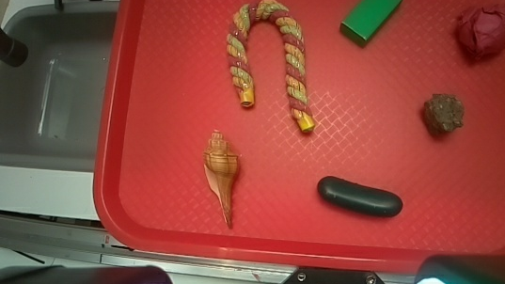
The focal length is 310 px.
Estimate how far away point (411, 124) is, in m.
0.280
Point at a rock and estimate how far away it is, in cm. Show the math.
Pixel: (442, 114)
Edges: (443, 94), (443, 134)
Size in pixels = 134 - 94 = 40 px
Actual size ≈ 3.5 cm
Depth = focal length · actual size / size in pixels = 310 · 3.5 / 40 = 27.1 cm
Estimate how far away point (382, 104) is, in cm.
28.2
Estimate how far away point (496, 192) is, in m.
0.272
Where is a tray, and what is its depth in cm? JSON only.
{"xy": [142, 216], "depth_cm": 27.9}
